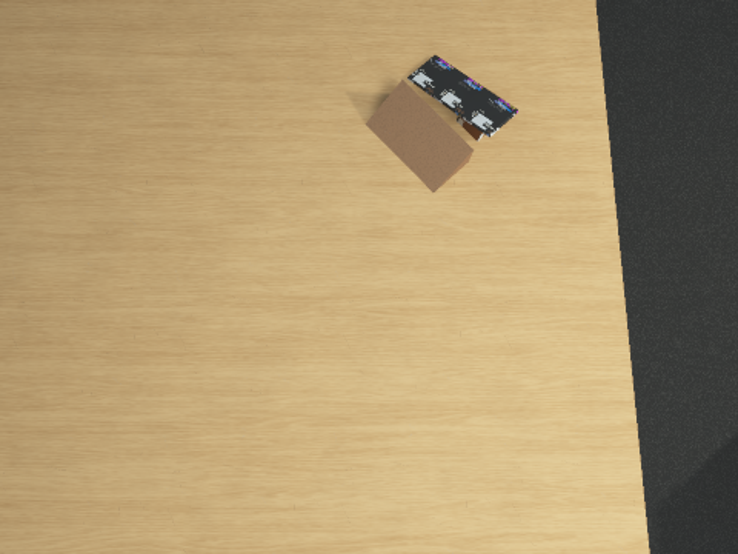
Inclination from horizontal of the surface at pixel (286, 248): 0°
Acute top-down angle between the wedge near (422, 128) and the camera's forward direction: 44°
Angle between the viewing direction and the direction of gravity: 12°
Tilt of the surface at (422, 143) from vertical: 60°
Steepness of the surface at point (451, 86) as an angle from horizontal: 18°
